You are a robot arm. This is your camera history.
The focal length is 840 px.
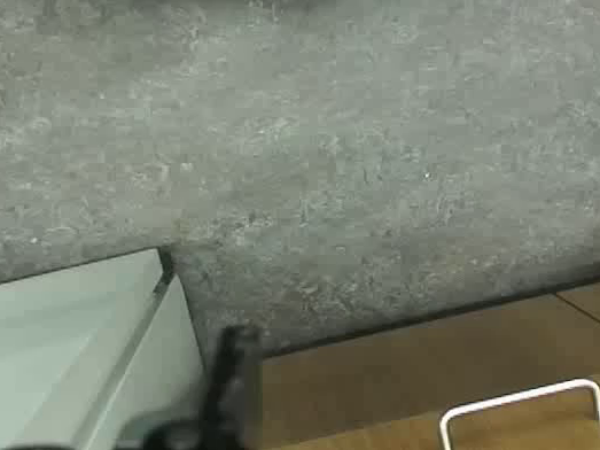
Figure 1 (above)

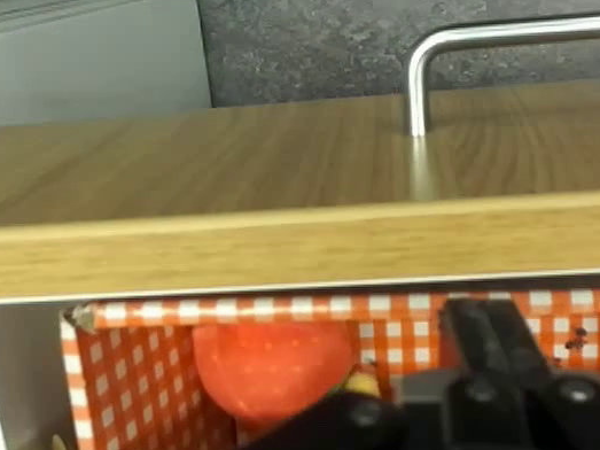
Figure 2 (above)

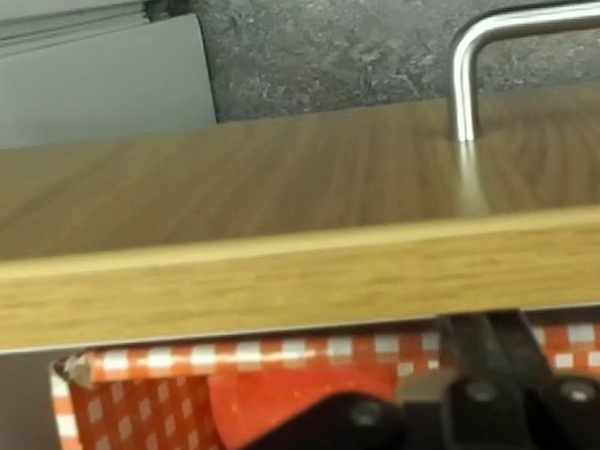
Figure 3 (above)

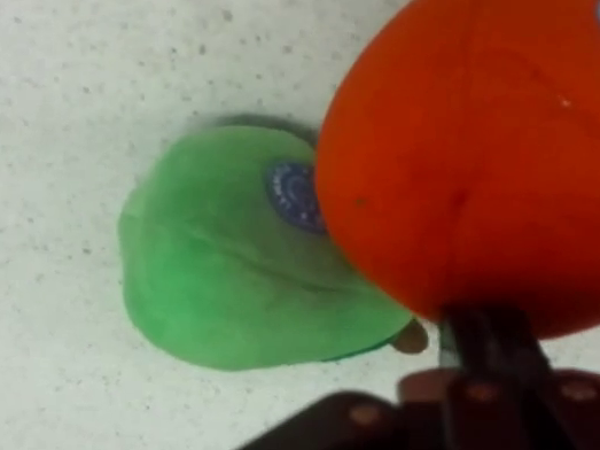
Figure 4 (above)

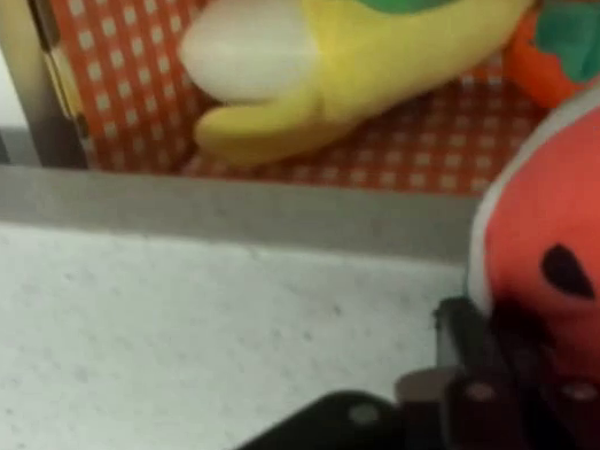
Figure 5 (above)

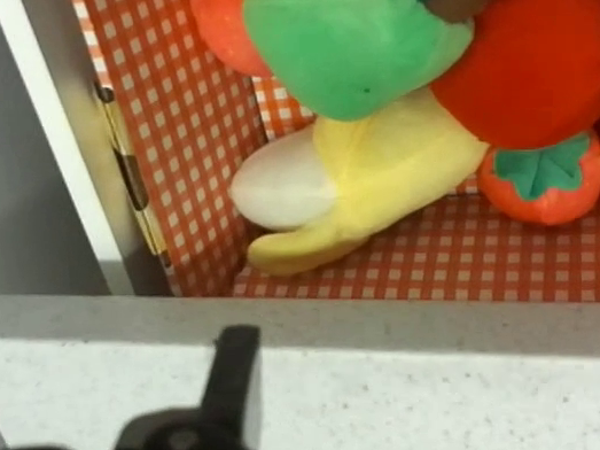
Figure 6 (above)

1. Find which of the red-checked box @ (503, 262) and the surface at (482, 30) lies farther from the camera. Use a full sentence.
Comparing the surface at (482, 30) and the red-checked box @ (503, 262), the more distant object is the red-checked box @ (503, 262).
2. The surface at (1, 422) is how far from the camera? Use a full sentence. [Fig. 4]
The camera sees the surface at (1, 422) at a depth of 1.2 feet.
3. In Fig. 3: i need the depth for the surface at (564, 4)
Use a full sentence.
The distance from the camera to the surface at (564, 4) is 0.7 feet.
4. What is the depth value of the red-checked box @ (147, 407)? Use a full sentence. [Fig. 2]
The photo places the red-checked box @ (147, 407) at a depth of 0.9 feet.
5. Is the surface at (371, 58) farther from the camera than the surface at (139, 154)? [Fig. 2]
yes
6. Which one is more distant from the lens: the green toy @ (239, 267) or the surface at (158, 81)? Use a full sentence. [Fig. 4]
Between the green toy @ (239, 267) and the surface at (158, 81), the object deeper in the scene is the surface at (158, 81).
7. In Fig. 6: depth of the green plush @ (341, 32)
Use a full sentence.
The photo places the green plush @ (341, 32) at a depth of 1.0 feet.
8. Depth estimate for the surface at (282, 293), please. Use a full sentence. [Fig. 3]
The depth of the surface at (282, 293) is 0.5 feet.
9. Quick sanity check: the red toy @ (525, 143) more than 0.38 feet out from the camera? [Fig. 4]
yes
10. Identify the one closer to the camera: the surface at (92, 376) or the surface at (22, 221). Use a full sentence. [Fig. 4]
In the comparison between the surface at (92, 376) and the surface at (22, 221), the closer to the camera is the surface at (22, 221).
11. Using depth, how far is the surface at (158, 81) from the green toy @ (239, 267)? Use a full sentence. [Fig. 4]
The real-world distance between the surface at (158, 81) and the green toy @ (239, 267) is approximately 0.2 feet.
